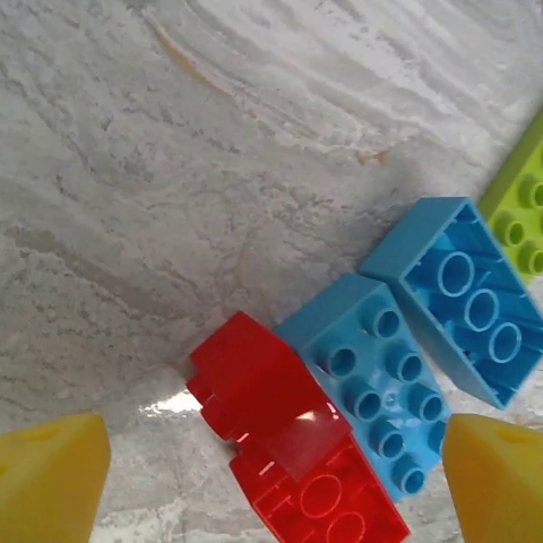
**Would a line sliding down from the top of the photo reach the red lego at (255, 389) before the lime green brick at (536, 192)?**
no

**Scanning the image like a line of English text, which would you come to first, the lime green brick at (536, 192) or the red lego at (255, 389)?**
the red lego

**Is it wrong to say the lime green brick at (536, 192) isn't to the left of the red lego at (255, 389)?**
no

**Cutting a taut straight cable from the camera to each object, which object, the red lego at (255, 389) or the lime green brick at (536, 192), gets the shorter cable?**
the red lego

